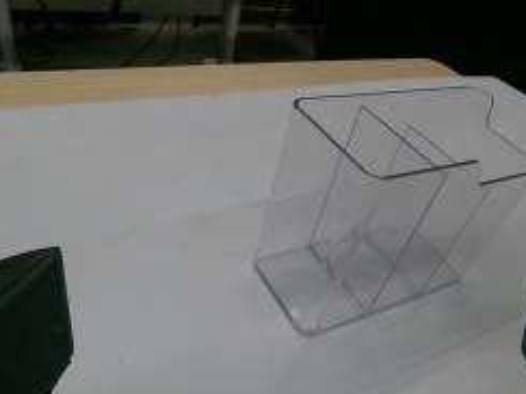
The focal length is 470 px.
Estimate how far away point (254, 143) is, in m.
0.366
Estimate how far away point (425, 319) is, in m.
0.271
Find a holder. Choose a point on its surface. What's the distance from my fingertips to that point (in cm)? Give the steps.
Where the fingertips would meet: at (308, 268), depth ≈ 11.2 cm
Holder: at (401, 185), depth ≈ 18.2 cm
Ahead = object depth − fingertip depth = 18.2 − 11.2 = 7.0 cm
Right of the fingertips ≈ 4.3 cm
Down from the fingertips ≈ -3.1 cm
Total distance = √(ahead² + right² + down²) = √(7.0² + 4.3² + (-3.1)²) = 8.8 cm
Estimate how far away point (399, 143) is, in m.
0.222
